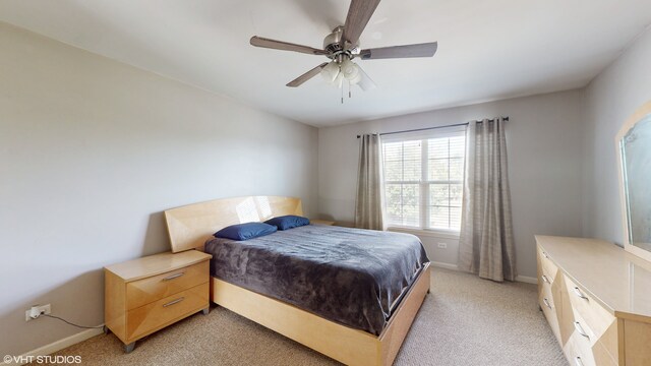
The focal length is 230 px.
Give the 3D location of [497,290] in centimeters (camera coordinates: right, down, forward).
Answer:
(212, 132, 284)

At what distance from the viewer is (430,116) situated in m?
3.70

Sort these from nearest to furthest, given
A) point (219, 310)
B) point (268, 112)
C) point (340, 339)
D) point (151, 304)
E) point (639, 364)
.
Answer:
point (639, 364) → point (340, 339) → point (151, 304) → point (219, 310) → point (268, 112)

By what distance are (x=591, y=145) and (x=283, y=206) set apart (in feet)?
13.2

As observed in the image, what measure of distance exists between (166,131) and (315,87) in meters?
1.77

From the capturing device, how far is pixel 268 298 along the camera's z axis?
2.04 m

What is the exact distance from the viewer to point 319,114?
154 inches

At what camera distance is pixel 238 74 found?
2465 mm

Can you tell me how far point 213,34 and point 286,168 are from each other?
8.36 ft

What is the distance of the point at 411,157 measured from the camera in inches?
154

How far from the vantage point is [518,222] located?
312 centimetres

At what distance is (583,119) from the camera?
2.77 metres

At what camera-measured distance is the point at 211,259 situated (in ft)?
8.26

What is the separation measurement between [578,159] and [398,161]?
219cm

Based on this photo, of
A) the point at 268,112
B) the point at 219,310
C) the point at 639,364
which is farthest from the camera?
the point at 268,112

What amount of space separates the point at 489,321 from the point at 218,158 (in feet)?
11.6

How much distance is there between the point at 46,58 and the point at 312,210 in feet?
12.7

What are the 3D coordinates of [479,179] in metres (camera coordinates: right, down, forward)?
(2.17, -0.05, 3.25)

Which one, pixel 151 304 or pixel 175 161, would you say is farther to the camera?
pixel 175 161

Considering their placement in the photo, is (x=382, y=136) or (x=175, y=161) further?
(x=382, y=136)

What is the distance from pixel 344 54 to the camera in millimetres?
1646

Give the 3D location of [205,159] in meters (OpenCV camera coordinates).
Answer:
(-1.51, -0.30, 2.92)

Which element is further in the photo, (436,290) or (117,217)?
(436,290)
